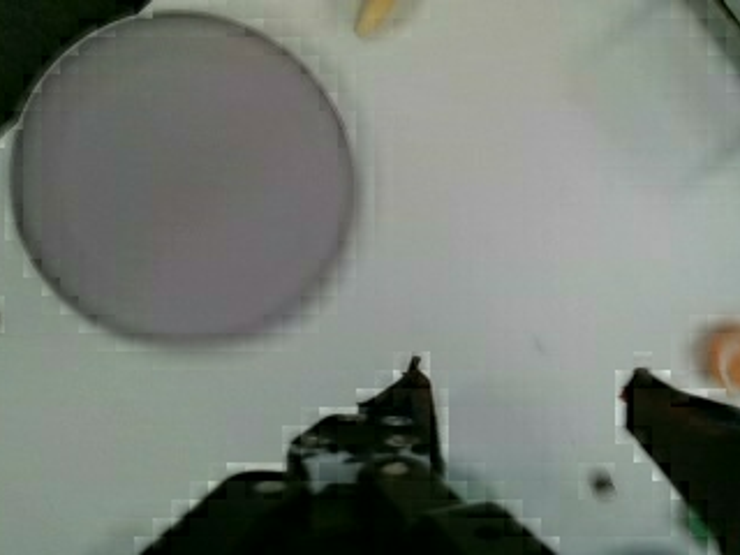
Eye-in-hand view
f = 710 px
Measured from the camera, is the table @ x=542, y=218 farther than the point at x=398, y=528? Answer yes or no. yes
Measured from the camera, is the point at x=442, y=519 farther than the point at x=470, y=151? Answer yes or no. no
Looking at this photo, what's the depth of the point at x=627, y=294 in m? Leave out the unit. 0.518
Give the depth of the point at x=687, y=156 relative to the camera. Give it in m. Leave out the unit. 0.518
